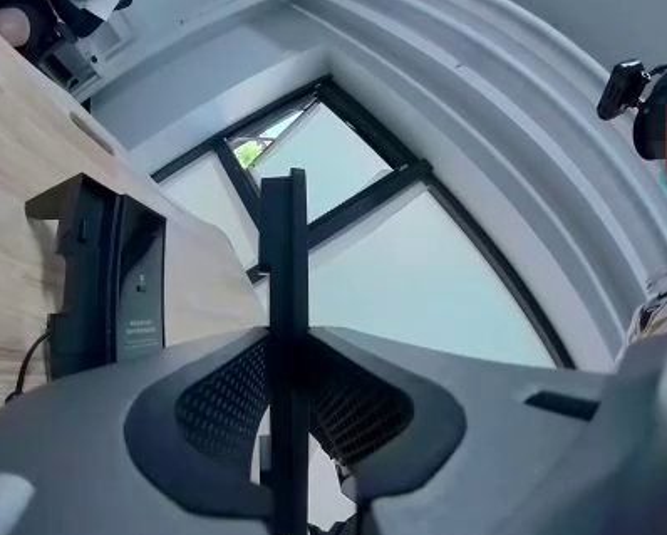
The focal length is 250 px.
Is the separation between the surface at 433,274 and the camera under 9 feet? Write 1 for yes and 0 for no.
1
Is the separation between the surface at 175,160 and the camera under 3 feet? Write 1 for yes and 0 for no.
0
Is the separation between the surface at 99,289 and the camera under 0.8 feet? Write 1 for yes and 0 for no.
1
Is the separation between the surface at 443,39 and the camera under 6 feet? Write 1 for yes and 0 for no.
1
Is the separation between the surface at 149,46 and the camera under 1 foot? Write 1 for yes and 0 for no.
0
